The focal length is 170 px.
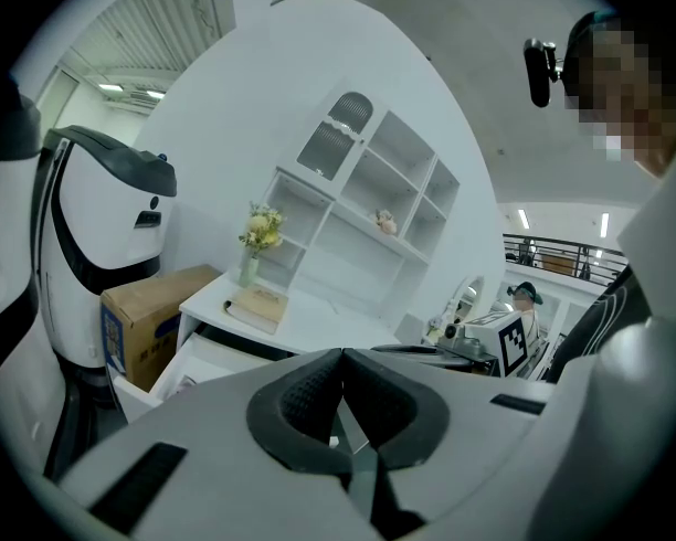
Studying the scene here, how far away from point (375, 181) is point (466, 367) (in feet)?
3.699

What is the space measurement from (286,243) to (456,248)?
150.7 centimetres

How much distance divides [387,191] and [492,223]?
61.22 inches

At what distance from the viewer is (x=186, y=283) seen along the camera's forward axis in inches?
21.98

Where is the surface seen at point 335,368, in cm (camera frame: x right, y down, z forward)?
(-0.2, 6.1, 9.5)

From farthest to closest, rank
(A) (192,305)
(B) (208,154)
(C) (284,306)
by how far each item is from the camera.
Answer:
(B) (208,154) → (C) (284,306) → (A) (192,305)

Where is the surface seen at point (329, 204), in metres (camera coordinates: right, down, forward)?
(-0.040, -0.317, 0.771)

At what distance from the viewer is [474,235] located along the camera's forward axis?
1439 mm

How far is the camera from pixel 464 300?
1665 mm

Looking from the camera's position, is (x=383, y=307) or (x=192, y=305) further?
(x=383, y=307)

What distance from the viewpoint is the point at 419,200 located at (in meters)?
0.892

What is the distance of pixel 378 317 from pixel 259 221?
1.067 meters

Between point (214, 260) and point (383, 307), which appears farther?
point (383, 307)

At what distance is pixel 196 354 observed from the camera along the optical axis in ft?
1.368

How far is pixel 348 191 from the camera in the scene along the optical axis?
101.3 cm

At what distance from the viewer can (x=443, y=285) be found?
143.3cm

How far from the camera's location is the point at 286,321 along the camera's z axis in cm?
57.8
